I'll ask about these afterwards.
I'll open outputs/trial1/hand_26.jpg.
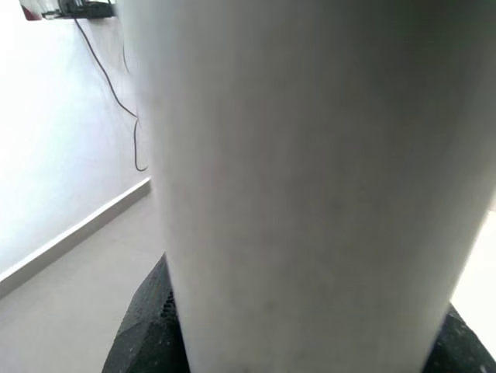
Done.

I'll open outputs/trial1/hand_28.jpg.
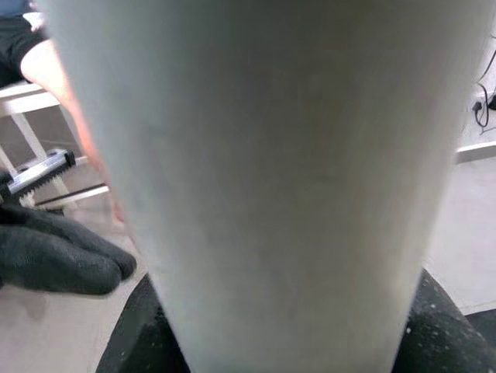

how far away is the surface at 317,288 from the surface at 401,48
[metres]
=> It comes to 0.040 m.
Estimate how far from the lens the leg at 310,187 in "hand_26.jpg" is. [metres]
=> The leg at 310,187 in "hand_26.jpg" sits about 0.043 m away.
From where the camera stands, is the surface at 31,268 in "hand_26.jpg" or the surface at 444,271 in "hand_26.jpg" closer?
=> The closer one is the surface at 444,271 in "hand_26.jpg".
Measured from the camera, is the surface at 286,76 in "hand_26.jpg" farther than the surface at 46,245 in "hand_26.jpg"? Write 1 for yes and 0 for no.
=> 0
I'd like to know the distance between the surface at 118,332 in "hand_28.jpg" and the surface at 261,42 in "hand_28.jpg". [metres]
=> Somewhere around 0.059 m.
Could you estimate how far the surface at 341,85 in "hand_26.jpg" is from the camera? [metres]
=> Approximately 0.039 m.
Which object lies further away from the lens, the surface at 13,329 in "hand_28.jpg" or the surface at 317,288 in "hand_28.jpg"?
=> Probably the surface at 13,329 in "hand_28.jpg".
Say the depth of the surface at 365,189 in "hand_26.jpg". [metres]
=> Depth: 0.043 m.
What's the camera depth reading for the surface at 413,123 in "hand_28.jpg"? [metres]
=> Roughly 0.044 m from the viewpoint.
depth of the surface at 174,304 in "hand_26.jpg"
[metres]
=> I'd say 0.061 m.
